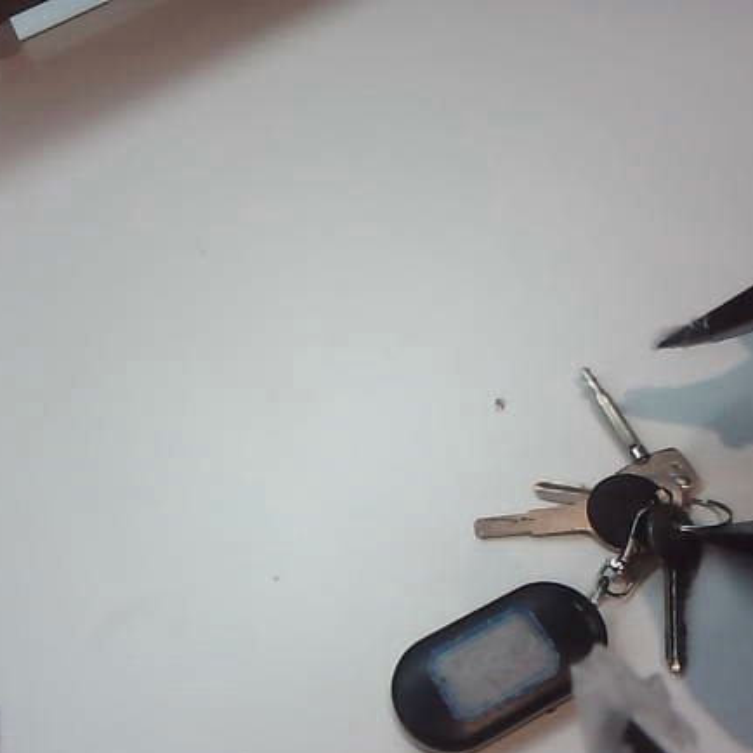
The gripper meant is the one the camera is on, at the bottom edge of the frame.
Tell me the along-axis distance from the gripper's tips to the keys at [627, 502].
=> 15.8 centimeters
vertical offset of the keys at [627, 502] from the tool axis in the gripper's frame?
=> down 7.7 centimeters
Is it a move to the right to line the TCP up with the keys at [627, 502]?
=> yep
